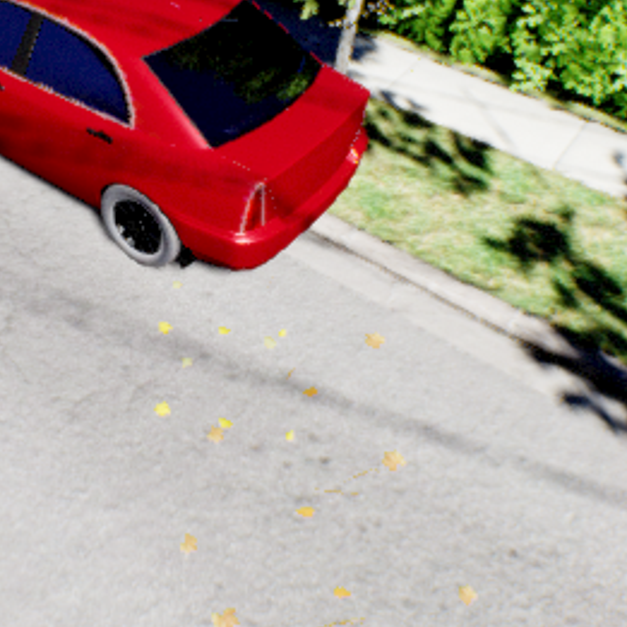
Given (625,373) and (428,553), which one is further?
(625,373)

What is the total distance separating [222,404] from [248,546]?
945mm

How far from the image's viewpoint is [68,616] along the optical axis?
3.99m

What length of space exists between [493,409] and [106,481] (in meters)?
2.60

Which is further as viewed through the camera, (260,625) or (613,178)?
(613,178)

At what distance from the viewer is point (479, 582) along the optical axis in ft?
15.3

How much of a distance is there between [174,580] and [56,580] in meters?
0.63

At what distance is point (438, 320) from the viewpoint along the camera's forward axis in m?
5.99

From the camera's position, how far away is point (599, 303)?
6.28 meters

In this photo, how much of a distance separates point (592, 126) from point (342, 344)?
4098mm

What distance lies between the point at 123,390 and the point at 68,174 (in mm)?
1782

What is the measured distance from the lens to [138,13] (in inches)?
203

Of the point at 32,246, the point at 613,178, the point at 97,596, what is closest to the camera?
the point at 97,596

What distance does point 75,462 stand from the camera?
4.55 m

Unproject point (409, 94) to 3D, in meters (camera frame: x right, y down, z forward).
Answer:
(0.94, -2.26, 7.96)

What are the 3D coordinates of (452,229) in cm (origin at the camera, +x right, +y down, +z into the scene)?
(108, -72, 657)

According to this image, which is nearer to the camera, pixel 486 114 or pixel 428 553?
pixel 428 553

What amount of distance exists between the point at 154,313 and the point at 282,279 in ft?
3.45

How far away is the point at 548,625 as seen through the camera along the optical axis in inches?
181

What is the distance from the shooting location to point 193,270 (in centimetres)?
583

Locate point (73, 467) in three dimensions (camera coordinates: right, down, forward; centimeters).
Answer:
(-144, 91, 452)

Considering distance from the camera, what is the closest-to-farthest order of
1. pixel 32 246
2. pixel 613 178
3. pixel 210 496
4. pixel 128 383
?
pixel 210 496, pixel 128 383, pixel 32 246, pixel 613 178

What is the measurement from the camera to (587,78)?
794cm
